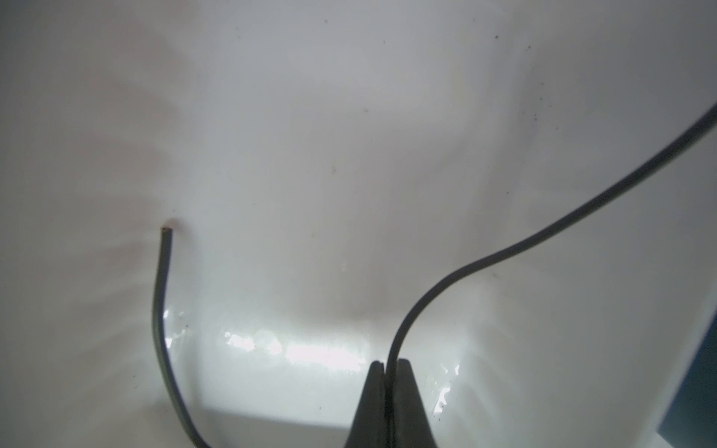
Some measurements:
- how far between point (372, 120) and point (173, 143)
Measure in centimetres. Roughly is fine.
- About 8 centimetres
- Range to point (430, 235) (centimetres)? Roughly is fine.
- About 12 centimetres
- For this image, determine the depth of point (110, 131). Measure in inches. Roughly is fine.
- About 3 inches
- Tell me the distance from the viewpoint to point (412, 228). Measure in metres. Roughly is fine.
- About 0.11 metres
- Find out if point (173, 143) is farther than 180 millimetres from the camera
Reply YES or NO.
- NO
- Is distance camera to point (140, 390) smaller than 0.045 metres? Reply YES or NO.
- NO
